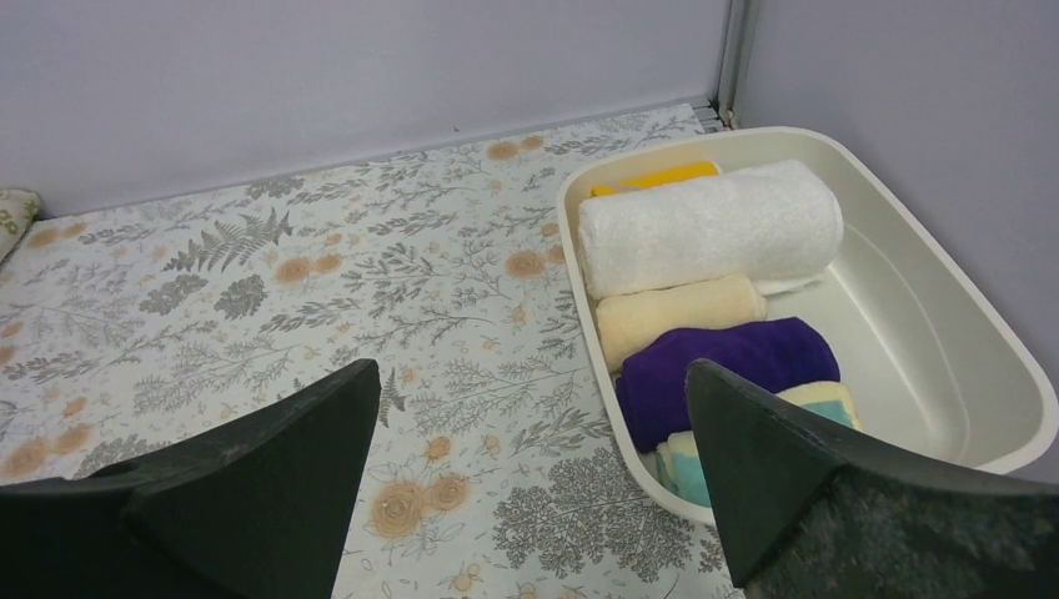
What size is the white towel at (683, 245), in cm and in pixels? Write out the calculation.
True span ~ 21.1 cm
Endpoints: (584, 265), (840, 215)
Span in pixels = sqrt((840 - 584)**2 + (265 - 215)**2) = 261 px
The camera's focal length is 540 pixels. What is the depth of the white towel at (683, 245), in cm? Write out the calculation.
Distance = focal length * true span / span in pixels = 540 * 21.1 / 261 = 43.7 cm
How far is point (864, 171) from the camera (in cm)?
46.8
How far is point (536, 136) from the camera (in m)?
0.70
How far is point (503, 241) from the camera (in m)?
0.59
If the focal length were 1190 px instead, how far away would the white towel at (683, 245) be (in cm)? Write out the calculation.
Distance = focal length * true span / span in pixels = 1190 * 21.1 / 261 = 96.2 cm
